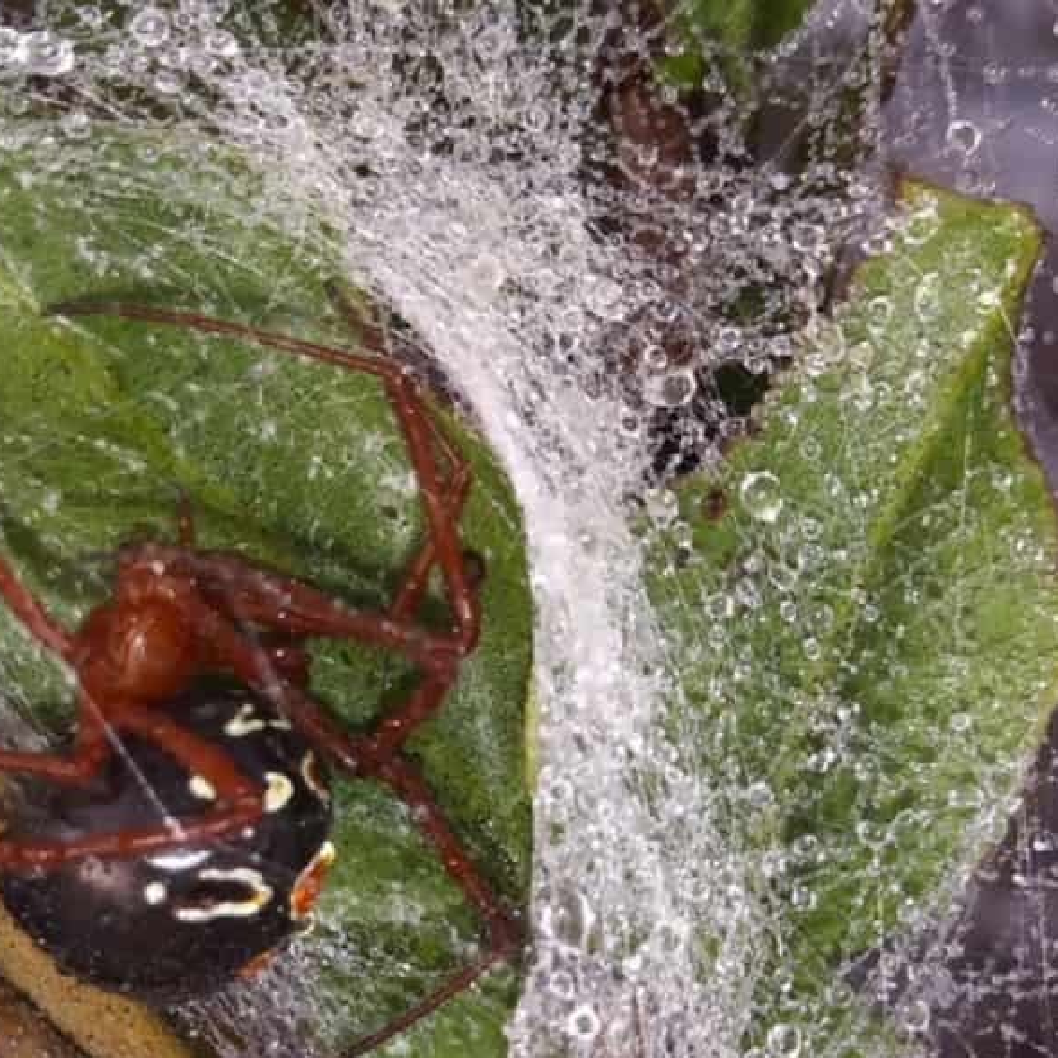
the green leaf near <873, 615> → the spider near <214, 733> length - 0.7 inches
